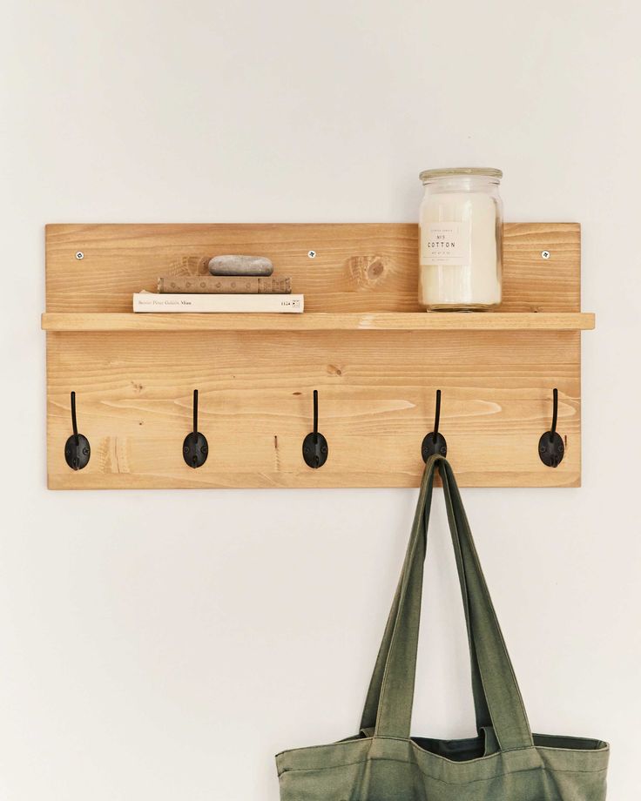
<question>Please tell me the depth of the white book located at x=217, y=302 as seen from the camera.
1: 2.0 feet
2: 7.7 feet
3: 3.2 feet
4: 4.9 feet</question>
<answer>4</answer>
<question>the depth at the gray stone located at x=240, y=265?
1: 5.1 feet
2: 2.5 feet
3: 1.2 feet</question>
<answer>1</answer>
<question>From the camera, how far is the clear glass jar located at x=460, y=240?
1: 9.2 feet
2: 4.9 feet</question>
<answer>2</answer>
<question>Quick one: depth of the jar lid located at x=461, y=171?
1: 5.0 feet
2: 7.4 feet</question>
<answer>1</answer>
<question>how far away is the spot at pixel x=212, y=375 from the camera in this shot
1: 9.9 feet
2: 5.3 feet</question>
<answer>2</answer>
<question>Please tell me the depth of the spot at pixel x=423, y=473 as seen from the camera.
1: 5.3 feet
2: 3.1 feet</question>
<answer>1</answer>
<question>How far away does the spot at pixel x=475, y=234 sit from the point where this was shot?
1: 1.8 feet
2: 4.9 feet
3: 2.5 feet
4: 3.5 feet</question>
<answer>2</answer>
